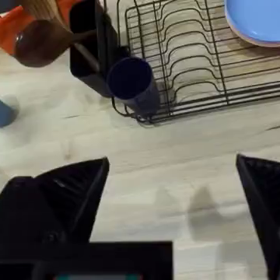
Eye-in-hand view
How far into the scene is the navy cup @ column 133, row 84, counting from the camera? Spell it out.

Fifty-one centimetres

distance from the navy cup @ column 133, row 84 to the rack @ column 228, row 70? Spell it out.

Nineteen centimetres

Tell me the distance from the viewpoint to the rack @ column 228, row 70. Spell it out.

Fifty-four centimetres

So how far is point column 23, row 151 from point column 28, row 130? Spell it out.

Five centimetres

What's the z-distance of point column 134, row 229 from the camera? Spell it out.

Fifty-one centimetres

